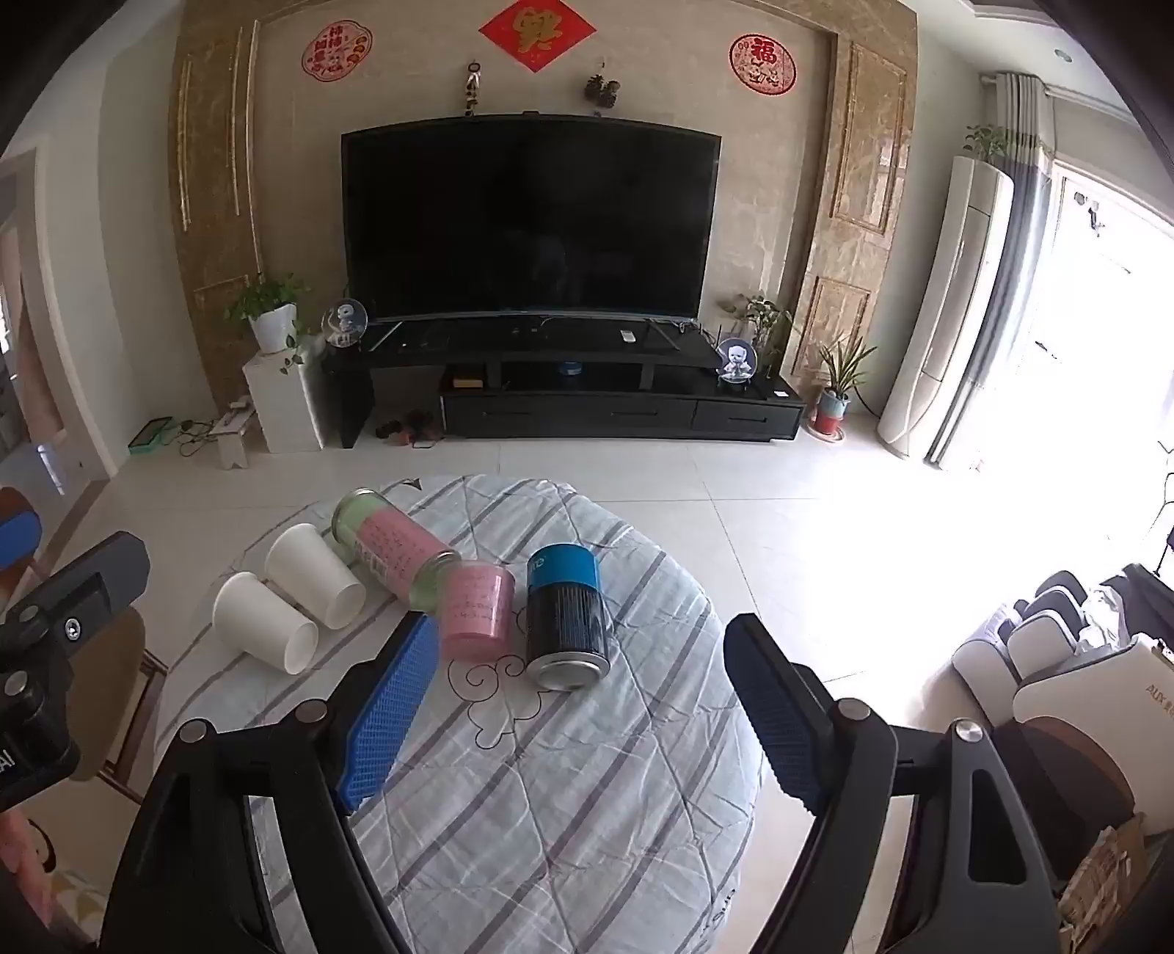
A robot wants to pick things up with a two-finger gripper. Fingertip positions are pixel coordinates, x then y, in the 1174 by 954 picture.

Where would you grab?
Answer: [[518, 614], [612, 620]]

